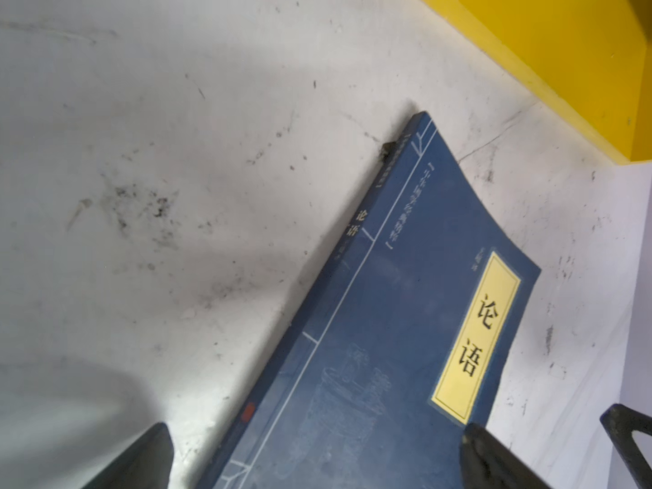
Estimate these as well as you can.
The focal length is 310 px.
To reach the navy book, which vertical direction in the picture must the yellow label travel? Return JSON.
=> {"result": "down"}
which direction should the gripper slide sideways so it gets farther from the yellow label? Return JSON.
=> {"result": "left"}
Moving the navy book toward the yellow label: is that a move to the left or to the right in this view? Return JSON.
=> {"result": "right"}
